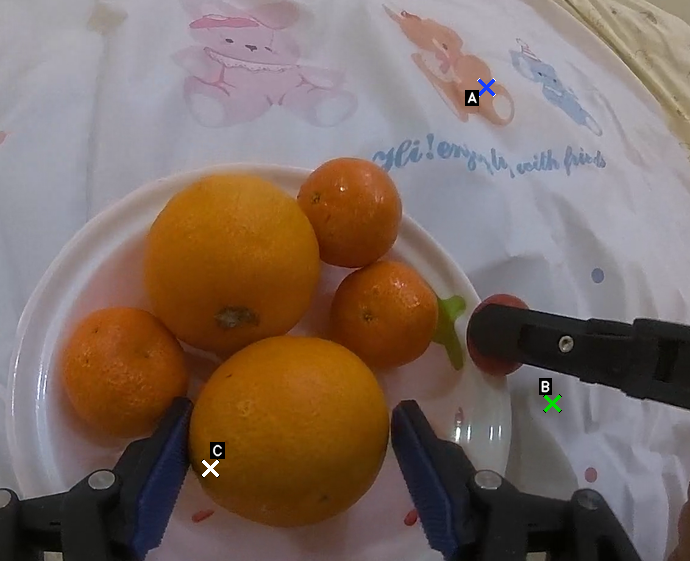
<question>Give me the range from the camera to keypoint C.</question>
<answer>approximately 8.4cm</answer>
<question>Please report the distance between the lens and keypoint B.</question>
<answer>approximately 17.2cm</answer>
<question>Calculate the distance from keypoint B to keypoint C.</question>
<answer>approximately 17.2cm</answer>
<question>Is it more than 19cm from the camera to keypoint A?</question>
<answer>yes</answer>
